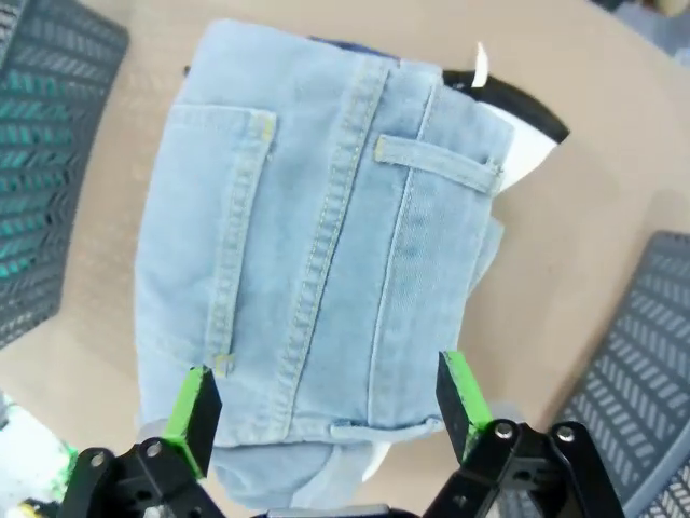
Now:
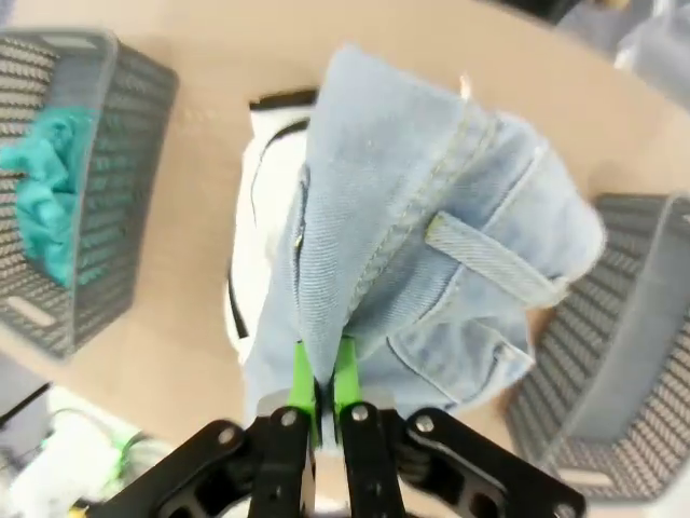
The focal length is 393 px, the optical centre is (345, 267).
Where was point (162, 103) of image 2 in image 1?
[102, 65]
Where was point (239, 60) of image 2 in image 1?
[200, 16]
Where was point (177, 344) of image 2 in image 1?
[106, 363]
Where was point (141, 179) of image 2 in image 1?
[69, 159]
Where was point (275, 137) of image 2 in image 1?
hidden
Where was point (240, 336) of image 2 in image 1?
hidden
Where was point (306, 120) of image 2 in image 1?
hidden
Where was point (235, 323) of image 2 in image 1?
hidden
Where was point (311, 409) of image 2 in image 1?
on the gripper
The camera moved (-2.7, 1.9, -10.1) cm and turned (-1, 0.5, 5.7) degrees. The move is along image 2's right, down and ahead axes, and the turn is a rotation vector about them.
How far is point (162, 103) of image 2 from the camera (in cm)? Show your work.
Same point in image 1: (102, 65)
Lens distortion: too large to triangulate
Depth ≈ 32.9 cm
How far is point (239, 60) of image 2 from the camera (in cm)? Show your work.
Same point in image 1: (200, 16)
Lens distortion: too large to triangulate
Depth ≈ 33.7 cm
